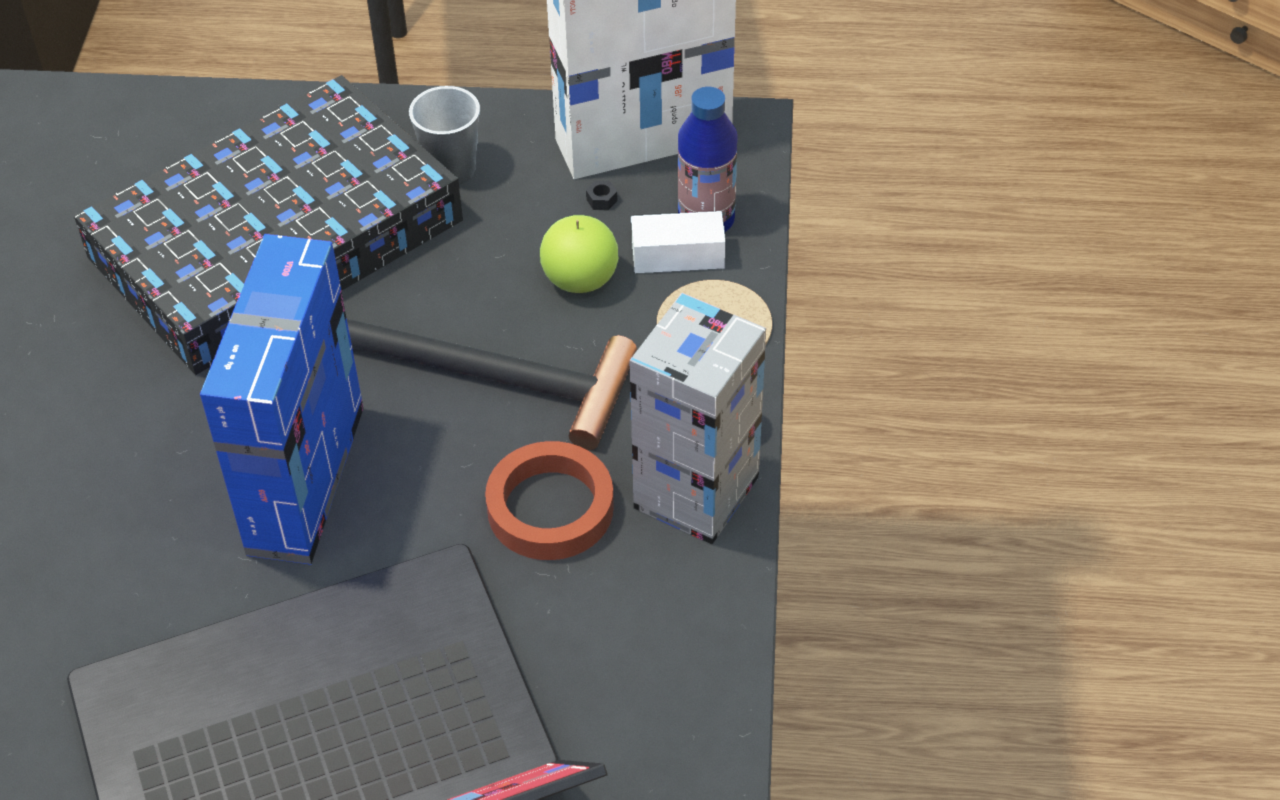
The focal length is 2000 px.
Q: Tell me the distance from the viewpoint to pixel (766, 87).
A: I'd say 10.6 ft.
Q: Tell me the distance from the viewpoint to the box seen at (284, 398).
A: I'd say 5.0 ft.
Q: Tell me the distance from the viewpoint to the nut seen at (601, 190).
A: I'd say 6.2 ft.
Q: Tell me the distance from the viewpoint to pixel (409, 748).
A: I'd say 5.0 ft.
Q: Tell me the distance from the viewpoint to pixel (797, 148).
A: I'd say 10.3 ft.
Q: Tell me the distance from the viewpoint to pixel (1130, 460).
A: I'd say 9.0 ft.
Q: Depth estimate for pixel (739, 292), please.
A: 6.0 ft.
